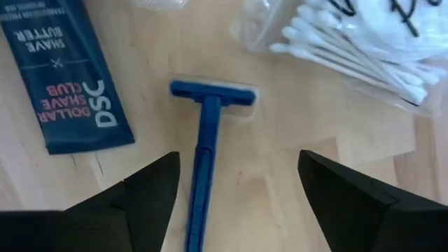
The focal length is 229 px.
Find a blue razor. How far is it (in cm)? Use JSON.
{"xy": [203, 154], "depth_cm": 11.3}
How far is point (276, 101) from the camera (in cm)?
11.9
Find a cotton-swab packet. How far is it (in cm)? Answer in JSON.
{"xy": [357, 48], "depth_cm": 10.2}
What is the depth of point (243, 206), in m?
0.129
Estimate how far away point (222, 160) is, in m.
0.124
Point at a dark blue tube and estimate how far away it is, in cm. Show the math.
Pixel: (70, 77)
Endpoints: (26, 86), (103, 58)
Size in the image = √((103 − 26)² + (86 − 58)²) = 82 px
Real size ≈ 3.6 cm
Distance = focal length × real size / size in the image = 229 × 3.6 / 82 = 10.1 cm
